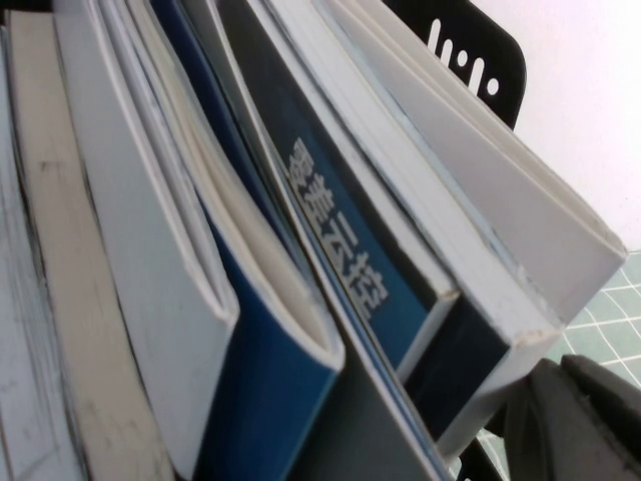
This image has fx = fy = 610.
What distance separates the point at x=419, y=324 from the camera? The point at x=419, y=324 sits about 11.6 cm away.
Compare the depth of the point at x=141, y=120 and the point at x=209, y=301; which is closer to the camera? Going with the point at x=209, y=301.
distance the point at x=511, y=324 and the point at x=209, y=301 Close to 5.3 cm.
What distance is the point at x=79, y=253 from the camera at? The point at x=79, y=253 sits about 15.4 cm away.
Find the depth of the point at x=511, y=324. Somewhere near 10.9 cm.
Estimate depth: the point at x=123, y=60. I'd estimate 14.5 cm.
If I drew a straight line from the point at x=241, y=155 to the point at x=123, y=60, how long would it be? Around 4.4 cm, point to point.
